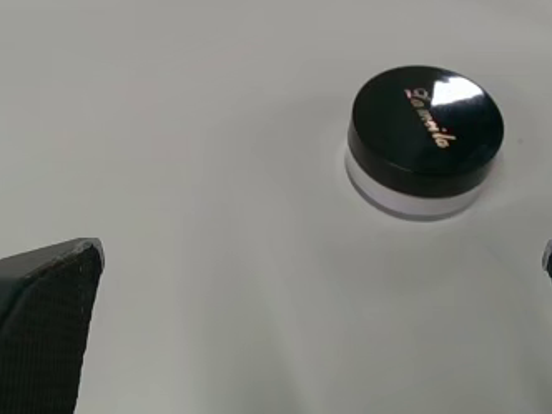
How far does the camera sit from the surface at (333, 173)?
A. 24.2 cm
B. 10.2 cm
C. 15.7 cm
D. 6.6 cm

A.

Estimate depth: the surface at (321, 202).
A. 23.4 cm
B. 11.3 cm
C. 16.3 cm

A.

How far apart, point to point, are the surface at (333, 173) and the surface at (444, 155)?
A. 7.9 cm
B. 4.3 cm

B.

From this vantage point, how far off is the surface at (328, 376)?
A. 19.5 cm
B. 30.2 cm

A.

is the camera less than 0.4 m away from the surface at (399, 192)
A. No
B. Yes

B.

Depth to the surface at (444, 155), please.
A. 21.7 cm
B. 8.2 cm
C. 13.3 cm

A.

